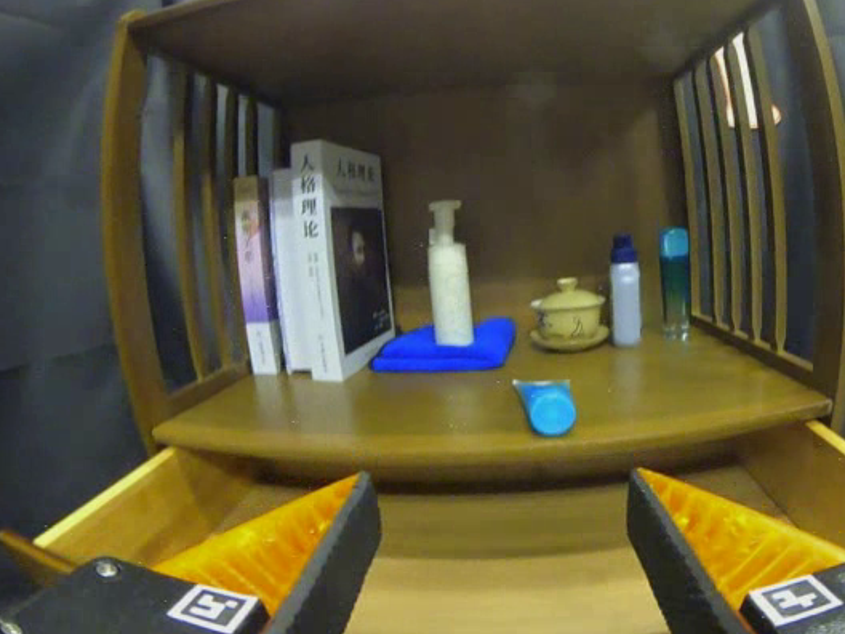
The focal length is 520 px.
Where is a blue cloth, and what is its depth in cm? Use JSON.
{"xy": [412, 353], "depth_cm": 53.4}
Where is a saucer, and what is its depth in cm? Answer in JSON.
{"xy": [554, 345], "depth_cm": 56.3}
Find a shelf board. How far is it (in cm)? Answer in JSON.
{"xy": [405, 24], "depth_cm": 42.9}
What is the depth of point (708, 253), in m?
0.632
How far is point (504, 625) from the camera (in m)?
0.264
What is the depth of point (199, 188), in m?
0.473
